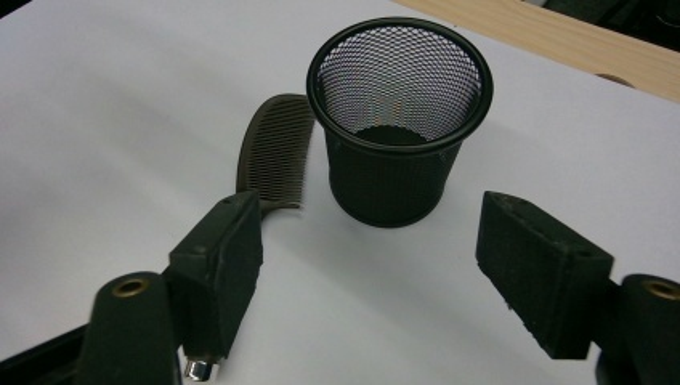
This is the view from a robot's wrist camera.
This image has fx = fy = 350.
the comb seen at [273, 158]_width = 4.9 cm
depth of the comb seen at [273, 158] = 26.3 cm
